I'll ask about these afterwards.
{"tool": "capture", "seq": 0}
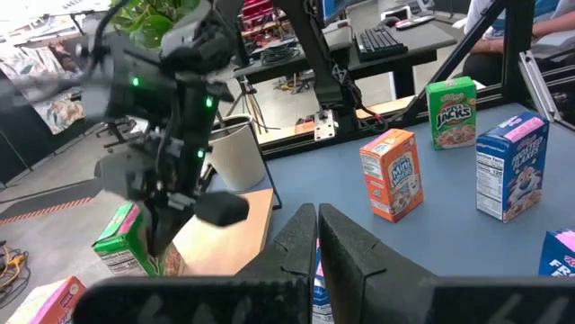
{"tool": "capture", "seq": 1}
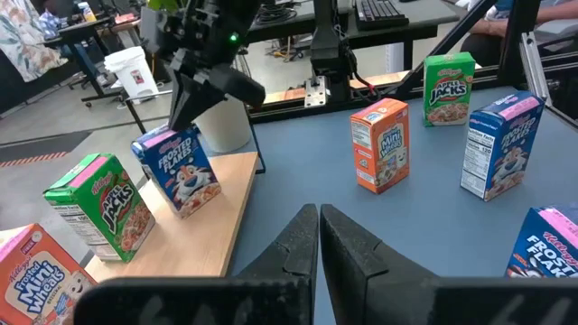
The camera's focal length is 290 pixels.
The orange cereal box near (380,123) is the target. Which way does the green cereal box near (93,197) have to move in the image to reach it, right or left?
right

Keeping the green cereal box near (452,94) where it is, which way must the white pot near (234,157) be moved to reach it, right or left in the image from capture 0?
right

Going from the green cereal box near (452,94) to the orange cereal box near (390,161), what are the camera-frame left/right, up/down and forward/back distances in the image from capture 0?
14.3 centimeters to the left, 11.7 centimeters down and 10.1 centimeters back

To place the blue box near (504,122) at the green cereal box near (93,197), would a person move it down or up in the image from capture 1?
down

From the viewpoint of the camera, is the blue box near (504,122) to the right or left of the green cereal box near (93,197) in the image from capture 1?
right

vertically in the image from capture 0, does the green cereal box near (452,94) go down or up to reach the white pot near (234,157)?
down

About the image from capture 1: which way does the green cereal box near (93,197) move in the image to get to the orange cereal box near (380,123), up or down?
up

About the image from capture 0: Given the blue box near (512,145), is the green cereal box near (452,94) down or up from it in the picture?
up

